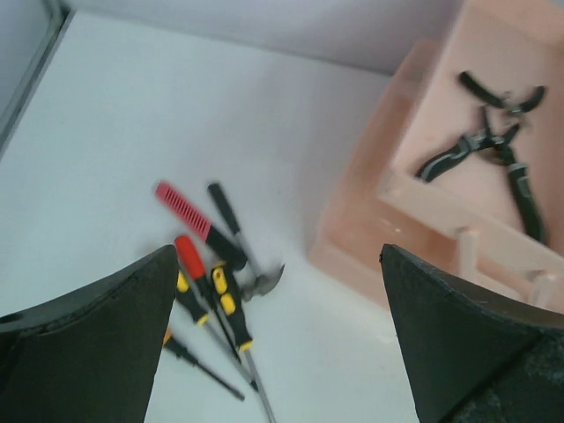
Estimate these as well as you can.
The nearer to the camera, of the point at (x=309, y=241) and the point at (x=478, y=239), is the point at (x=478, y=239).
Checking the point at (x=356, y=274) against the point at (x=100, y=351), the farther from the camera turns out to be the point at (x=356, y=274).
The picture puts the point at (x=473, y=293) at a depth of 9 centimetres.
Measured from the camera, the point at (x=325, y=119) is 58 centimetres away.
From the lens, the point at (x=510, y=126) is about 36 centimetres away.
